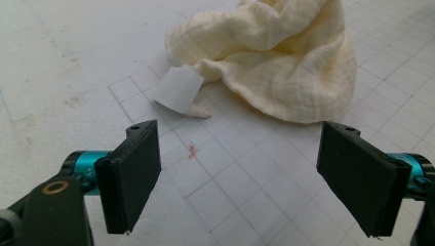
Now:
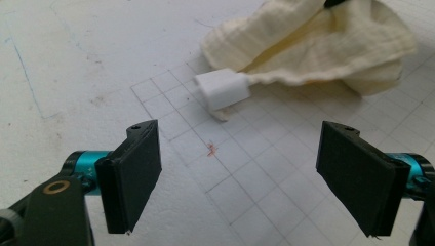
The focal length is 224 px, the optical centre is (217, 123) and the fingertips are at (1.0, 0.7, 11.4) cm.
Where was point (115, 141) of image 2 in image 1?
[90, 145]
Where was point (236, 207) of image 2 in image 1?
[217, 213]
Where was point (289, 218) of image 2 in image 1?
[273, 224]
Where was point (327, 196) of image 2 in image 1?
[313, 198]
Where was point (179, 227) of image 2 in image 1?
[155, 236]
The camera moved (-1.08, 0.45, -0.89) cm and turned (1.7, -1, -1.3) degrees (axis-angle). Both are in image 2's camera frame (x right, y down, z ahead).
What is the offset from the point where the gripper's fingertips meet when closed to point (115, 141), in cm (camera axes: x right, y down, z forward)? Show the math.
Match in image 1: (90, 145)
Lens distortion: small
With the camera's turn undone = (90, 145) rotated by (-1.7, 1, 1.3) degrees = (94, 149)
Shift in x = 94 - 115 = -21 px
Pixels from centre = 94 - 217 = -123 px
Depth = (focal length × move right - pixels from centre × move ahead) / shift = (224 × (-1.08) - (-123) × (-0.89)) / (-21) = (-241.92 - 109.47) / (-21) = -351.39 / (-21) = 16.7 cm
Right of the camera = (x - centre x) × depth / focal length = (115 - 217) × 16.7 / 224 = -7.6 cm
Down from the camera = (y - centre y) × depth / focal length = (141 - 123) × 16.7 / 224 = 1.3 cm
Offset = (right, down, depth) - fingertips = (-7.6, 1.3, 16.7) - (1.0, 0.7, 11.4) = (-8.6, 0.6, 5.3) cm
Is that point where the fingertips would close? no
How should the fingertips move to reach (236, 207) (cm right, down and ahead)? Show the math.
Match in image 1: (217, 213)
Lens distortion: small
With the camera's turn undone = (217, 213) rotated by (-1.7, 1, 1.3) degrees = (219, 221)
Shift in x = 219 - 236 = -17 px
Pixels from centre = 219 - 217 = 2 px
Depth = (focal length × move right - pixels from centre × move ahead) / shift = (224 × (-1.08) - 2 × (-0.89)) / (-17) = (-241.92 - (-1.78)) / (-17) = -240.14 / (-17) = 14.1 cm
Right of the camera = (x - centre x) × depth / focal length = (236 - 217) × 14.1 / 224 = 1.2 cm
Down from the camera = (y - centre y) × depth / focal length = (207 - 123) × 14.1 / 224 = 5.3 cm
Offset = (right, down, depth) - fingertips = (1.2, 5.3, 14.1) - (1.0, 0.7, 11.4) = (0.2, 4.6, 2.7) cm
Is that point where the fingertips would close? no
